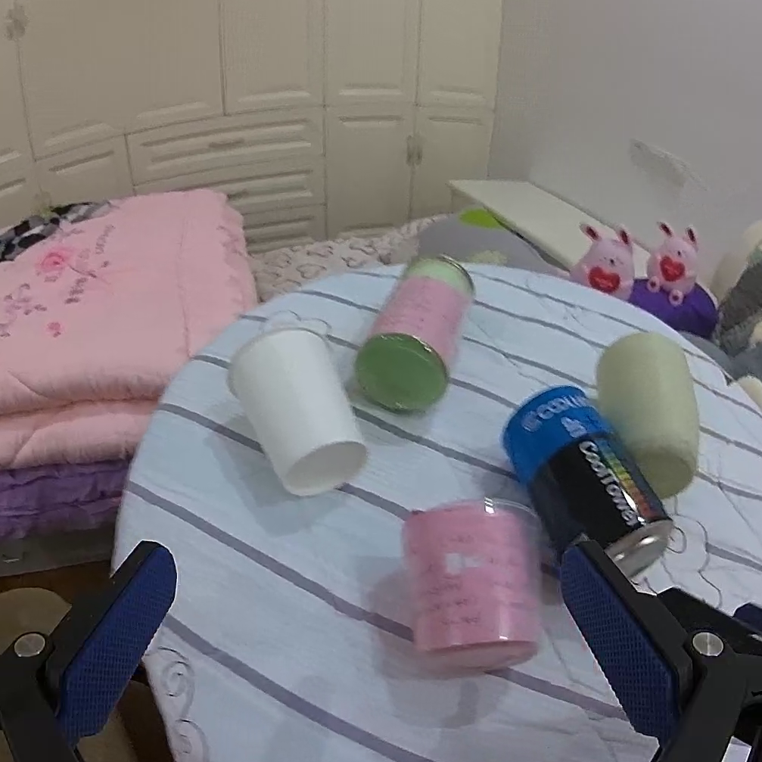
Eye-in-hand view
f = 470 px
Could you estimate how far the green lid at [398, 372] is from the camera (centimeters)? Just the number.
31.1

Say which is nearer to the lens: the pink blanket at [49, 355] or the white paper cup.
white paper cup

I need the width of the green lid at [398, 372]. Give it in centimeters. Just the number.
6.3

how wide would u say the white paper cup is
Give it in centimeters. Just the number.
5.8

What's the straight distance from the white paper cup at [284, 382] over to the green lid at [398, 372] (centimeters)? Just the number.
8.3

What is the longest measurement of the white paper cup (centimeters)? Just the number.
10.2

